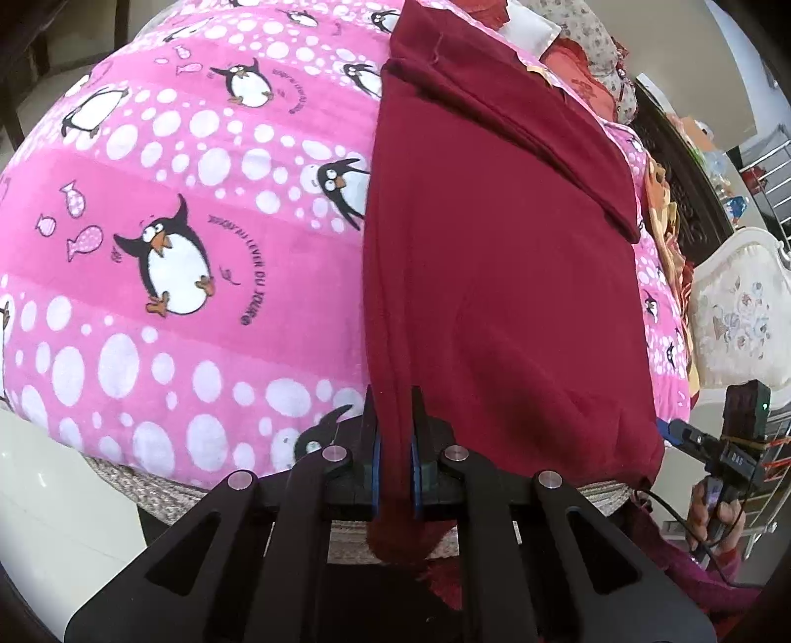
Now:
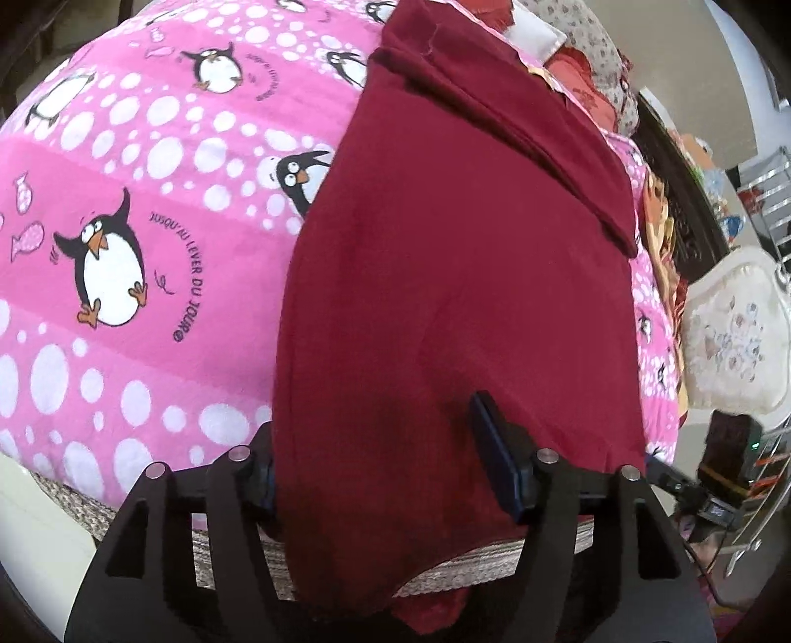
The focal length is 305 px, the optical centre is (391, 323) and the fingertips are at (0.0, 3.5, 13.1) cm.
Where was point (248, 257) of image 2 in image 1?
[303, 252]
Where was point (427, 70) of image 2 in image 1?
[436, 78]
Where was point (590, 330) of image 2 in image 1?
[597, 309]
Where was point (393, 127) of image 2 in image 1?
[412, 134]
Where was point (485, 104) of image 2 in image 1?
[489, 106]
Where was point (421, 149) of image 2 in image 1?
[438, 153]
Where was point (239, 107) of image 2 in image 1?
[274, 120]
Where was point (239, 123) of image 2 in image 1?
[277, 135]
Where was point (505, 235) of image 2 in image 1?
[516, 226]
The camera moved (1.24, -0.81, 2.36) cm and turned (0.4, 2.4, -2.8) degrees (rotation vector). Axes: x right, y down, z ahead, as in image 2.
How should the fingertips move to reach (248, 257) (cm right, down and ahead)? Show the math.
Match in image 1: (303, 252)
Lens distortion: too large to triangulate
Depth ≈ 11.6 cm
Right of the camera ≈ -6.0 cm
Down from the camera ≈ -2.8 cm
From the fingertips = (right, down, depth) - fingertips = (-6.0, -2.8, 11.6) - (0.0, 3.5, 13.1) = (-6.0, -6.3, -1.5) cm
Would closing now pinch that exact spot? no
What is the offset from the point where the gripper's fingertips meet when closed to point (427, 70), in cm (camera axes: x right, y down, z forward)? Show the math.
Match in image 1: (436, 78)
Lens distortion: too large to triangulate
Depth ≈ 18.7 cm
Right of the camera ≈ 3.0 cm
Down from the camera ≈ -21.0 cm
From the fingertips = (right, down, depth) - fingertips = (3.0, -21.0, 18.7) - (0.0, 3.5, 13.1) = (3.0, -24.5, 5.6) cm
Would closing now pinch that exact spot? no
